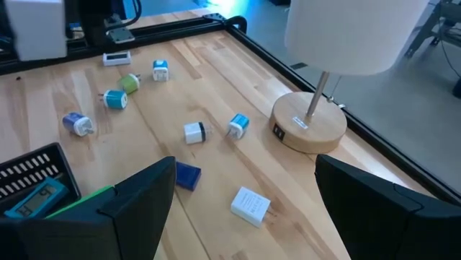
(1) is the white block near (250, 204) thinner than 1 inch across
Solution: no
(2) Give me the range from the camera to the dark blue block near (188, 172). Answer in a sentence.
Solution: Looking through the camera, the dark blue block near (188, 172) is about 358 millimeters away.
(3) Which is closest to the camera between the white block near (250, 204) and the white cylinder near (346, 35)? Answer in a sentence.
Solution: Between the white block near (250, 204) and the white cylinder near (346, 35), the one that comes first in depth is the white cylinder.
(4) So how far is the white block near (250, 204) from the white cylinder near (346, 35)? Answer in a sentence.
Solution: The actual distance between the white block near (250, 204) and the white cylinder near (346, 35) is close to 241 millimeters.
